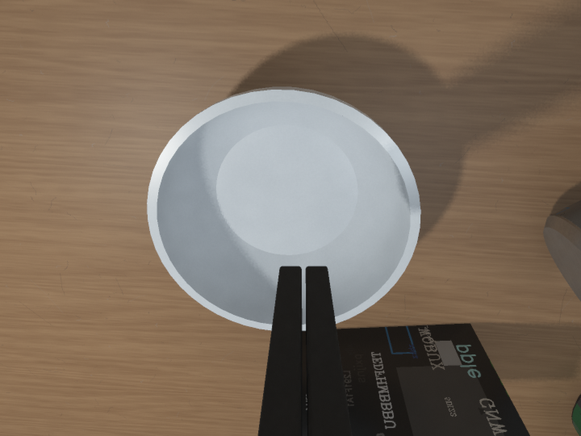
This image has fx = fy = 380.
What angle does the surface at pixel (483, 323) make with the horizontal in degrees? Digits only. 0
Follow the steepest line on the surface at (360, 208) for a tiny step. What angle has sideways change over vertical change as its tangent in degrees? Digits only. 51
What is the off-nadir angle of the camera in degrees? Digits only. 28
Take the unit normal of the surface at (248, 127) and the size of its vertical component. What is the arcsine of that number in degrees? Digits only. 50
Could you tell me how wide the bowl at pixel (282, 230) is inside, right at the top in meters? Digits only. 0.102
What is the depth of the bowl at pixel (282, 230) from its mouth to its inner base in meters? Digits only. 0.034
